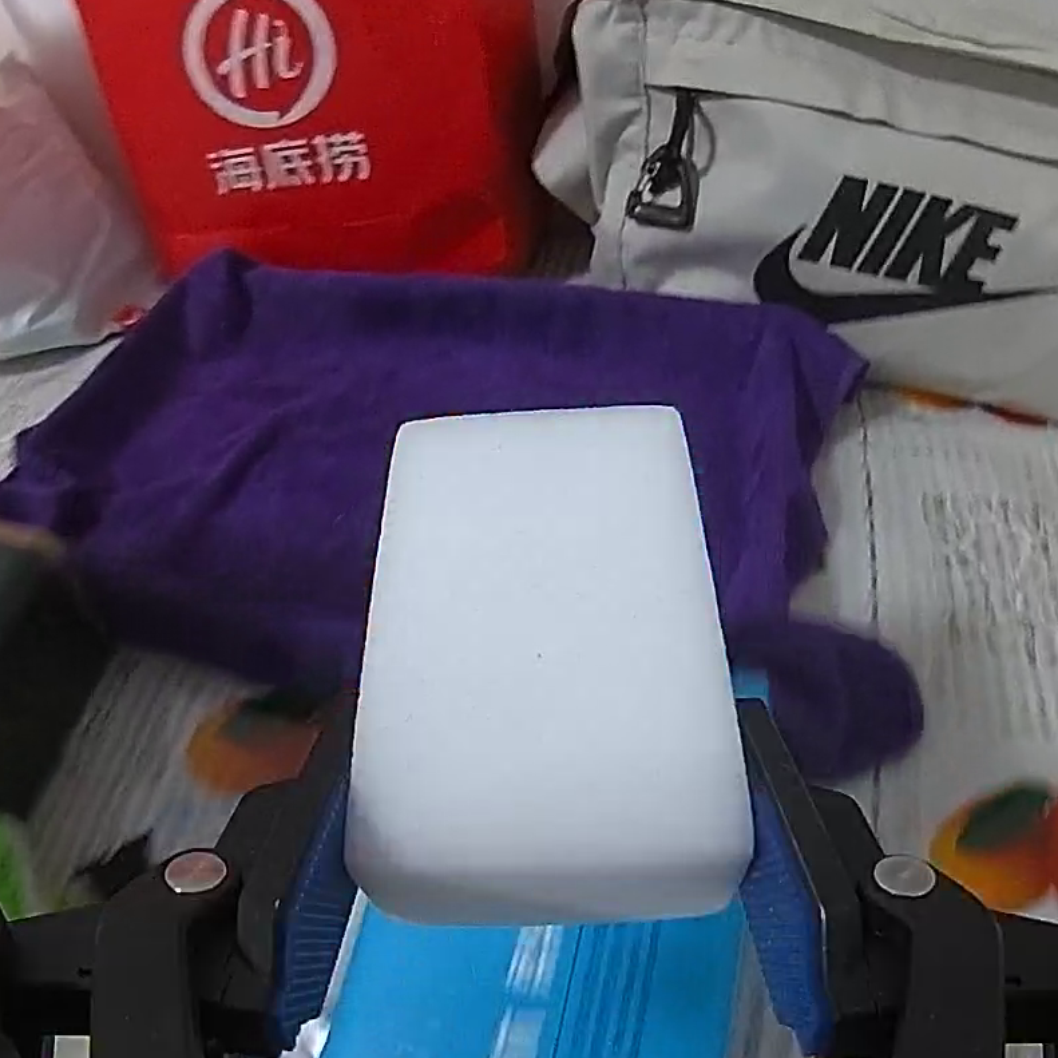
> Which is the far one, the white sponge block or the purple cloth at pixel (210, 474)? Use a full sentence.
Out of the white sponge block and the purple cloth at pixel (210, 474), the one further from the camera is the purple cloth.
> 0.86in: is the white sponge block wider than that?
yes
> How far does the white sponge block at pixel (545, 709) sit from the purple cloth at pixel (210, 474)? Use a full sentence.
The purple cloth at pixel (210, 474) and the white sponge block at pixel (545, 709) sit about 11.4in from each other.
